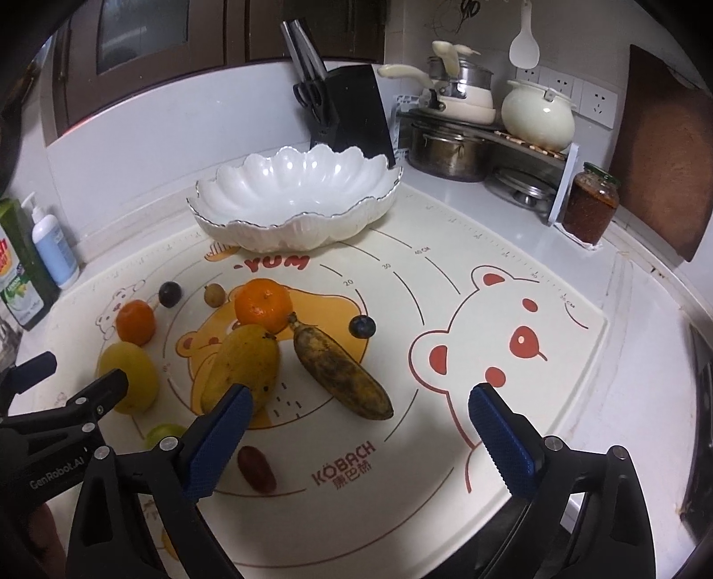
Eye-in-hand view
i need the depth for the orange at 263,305 20.5 centimeters.
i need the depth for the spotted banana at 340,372 17.7 centimeters.
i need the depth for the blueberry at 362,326 22.3 centimeters.
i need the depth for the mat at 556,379 19.6 centimeters.
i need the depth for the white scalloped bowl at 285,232 24.5 centimeters.
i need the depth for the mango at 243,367 16.5 centimeters.
